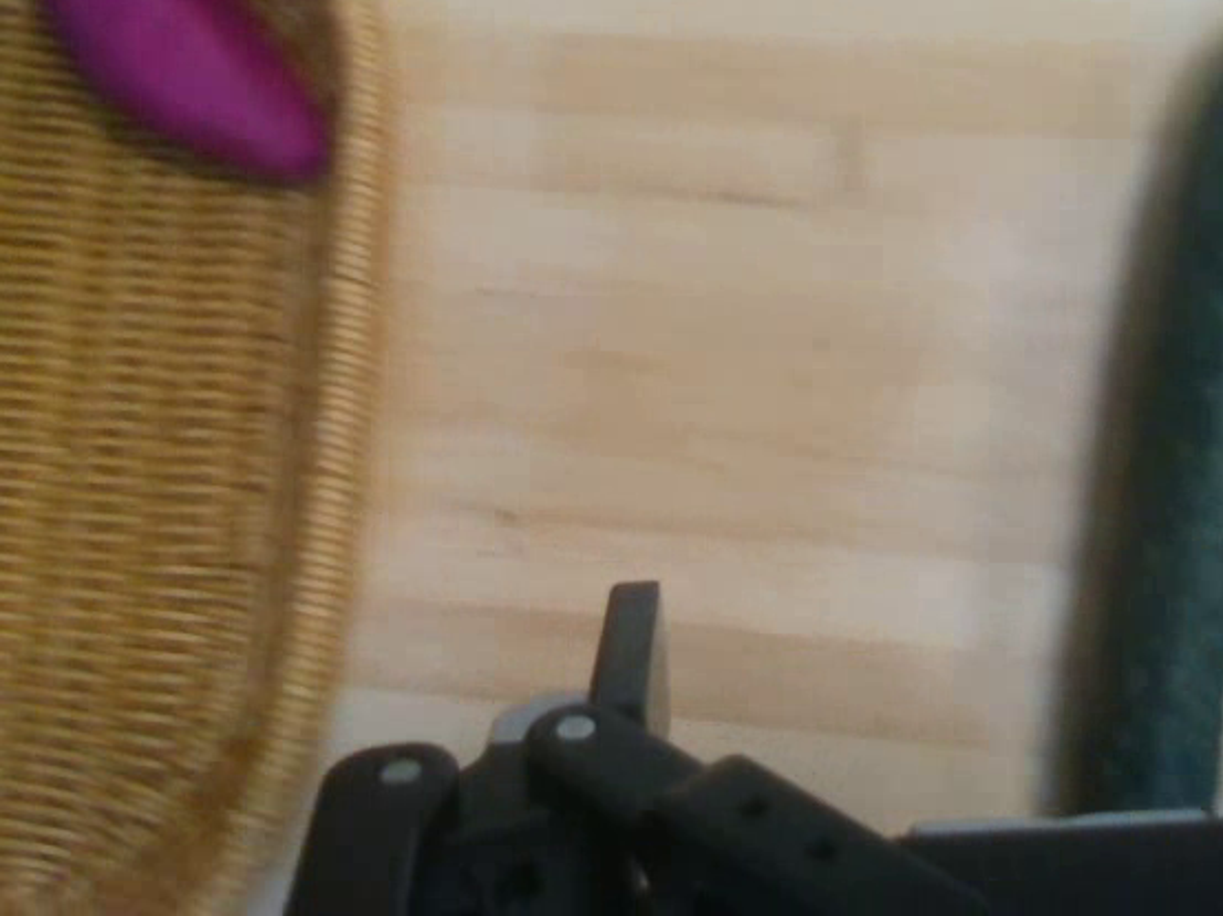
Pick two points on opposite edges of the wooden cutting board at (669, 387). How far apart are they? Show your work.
Physical size ≈ 19.8 cm
Edges: (386, 371), (1109, 414)
Size in the image = √((1109 − 386)² + (414 − 371)²) = 724 px
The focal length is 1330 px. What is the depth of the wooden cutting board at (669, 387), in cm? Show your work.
Distance from the camera = focal length × physical size / size in the image = 1330 × 19.8 / 724 = 36.4 cm
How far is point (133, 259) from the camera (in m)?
0.38
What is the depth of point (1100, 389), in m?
0.36
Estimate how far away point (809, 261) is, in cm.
37.2
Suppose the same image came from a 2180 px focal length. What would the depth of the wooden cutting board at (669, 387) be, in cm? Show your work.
Distance from the camera = focal length × physical size / size in the image = 2180 × 19.8 / 724 = 59.6 cm
